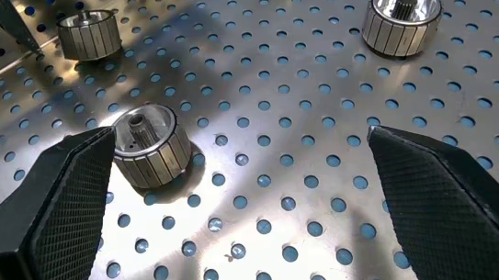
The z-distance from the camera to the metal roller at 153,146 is 16.0 cm.
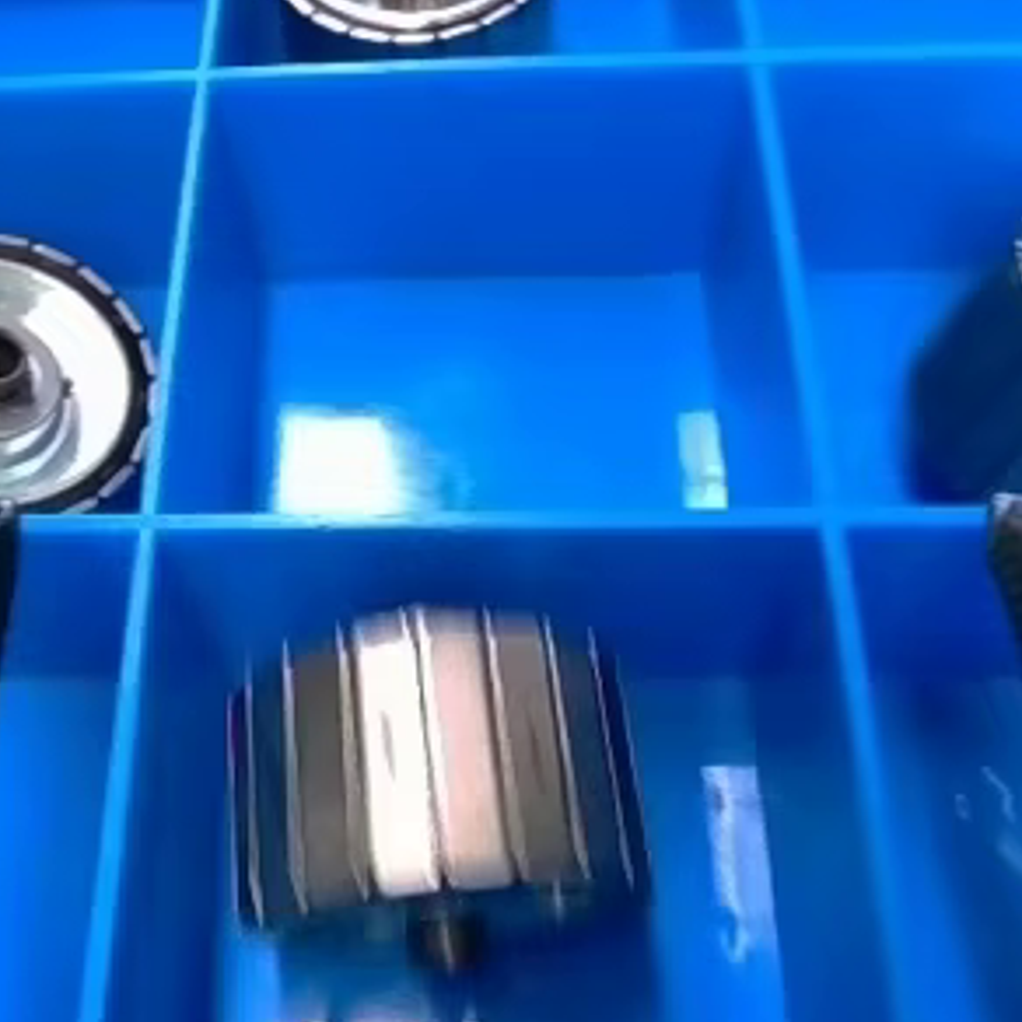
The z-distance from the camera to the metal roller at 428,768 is 10.8 cm.
